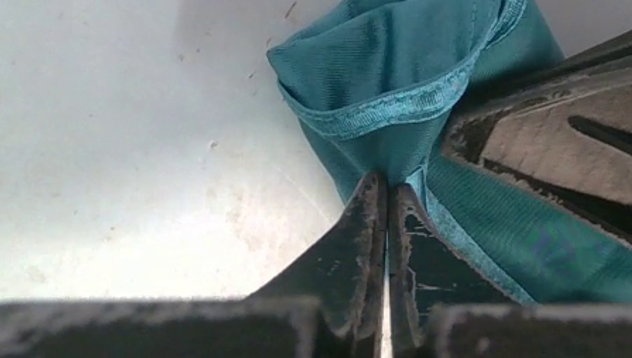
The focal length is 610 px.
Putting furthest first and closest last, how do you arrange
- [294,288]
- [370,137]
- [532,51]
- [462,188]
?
[462,188] > [532,51] > [370,137] > [294,288]

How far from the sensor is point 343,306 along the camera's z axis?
77 mm

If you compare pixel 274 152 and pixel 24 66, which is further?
pixel 274 152

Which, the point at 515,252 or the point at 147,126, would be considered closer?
the point at 147,126

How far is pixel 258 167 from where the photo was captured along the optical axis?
16.9 cm

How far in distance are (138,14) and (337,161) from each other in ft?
0.192

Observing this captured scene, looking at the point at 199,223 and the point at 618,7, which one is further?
the point at 618,7

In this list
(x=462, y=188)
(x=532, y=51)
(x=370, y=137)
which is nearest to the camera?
(x=370, y=137)

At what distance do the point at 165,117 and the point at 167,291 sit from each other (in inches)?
1.83

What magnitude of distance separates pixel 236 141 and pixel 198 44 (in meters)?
0.027

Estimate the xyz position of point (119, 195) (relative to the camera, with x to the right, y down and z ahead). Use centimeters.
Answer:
(-4.8, 0.4, 15.8)

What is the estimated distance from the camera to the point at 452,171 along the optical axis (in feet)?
0.593

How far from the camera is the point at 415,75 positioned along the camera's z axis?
0.139m

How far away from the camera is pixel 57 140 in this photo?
149 mm

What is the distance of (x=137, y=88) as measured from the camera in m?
0.151

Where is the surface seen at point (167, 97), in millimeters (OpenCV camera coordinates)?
(-36, -20, 155)

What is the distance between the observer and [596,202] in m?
0.166

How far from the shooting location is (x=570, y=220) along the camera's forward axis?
0.638 feet

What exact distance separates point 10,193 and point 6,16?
0.040m

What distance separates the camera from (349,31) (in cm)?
14.9

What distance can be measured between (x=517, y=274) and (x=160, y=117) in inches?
4.94

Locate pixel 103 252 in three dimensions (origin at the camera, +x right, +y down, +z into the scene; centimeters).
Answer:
(-5.2, 1.8, 16.0)

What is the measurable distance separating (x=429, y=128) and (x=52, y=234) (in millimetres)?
93
